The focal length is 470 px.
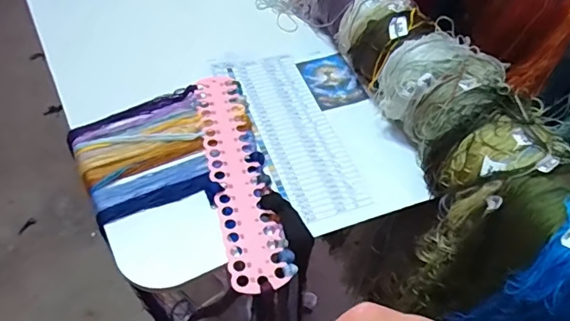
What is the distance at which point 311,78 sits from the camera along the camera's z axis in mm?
625

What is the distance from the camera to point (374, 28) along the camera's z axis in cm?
56.0

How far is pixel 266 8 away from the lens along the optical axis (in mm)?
716

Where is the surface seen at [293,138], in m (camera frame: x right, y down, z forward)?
(0.010, -0.026, 0.564)

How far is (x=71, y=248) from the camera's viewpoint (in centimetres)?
141.1

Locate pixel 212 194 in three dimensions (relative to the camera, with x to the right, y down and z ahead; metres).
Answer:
(-0.076, 0.036, 0.499)

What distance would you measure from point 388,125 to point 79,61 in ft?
1.91

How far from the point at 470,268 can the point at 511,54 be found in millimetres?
289

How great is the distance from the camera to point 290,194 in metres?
0.51

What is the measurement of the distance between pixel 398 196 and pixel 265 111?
19.1 cm

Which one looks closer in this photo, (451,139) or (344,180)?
(451,139)

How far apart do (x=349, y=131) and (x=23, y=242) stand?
49.29 inches

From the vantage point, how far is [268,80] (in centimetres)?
61.8

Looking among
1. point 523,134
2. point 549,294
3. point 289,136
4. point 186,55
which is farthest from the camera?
point 186,55

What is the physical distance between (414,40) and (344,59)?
13.3cm

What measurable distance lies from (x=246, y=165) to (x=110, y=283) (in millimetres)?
1064

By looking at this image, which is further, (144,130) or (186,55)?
(186,55)

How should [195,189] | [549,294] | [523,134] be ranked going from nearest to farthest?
[549,294] < [523,134] < [195,189]

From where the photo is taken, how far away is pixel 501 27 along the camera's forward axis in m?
0.60

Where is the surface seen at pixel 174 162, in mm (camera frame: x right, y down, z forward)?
(-123, 2, 527)

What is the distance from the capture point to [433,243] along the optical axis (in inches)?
21.73

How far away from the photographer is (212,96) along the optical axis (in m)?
0.58

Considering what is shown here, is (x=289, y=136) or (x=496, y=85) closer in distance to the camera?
(x=496, y=85)
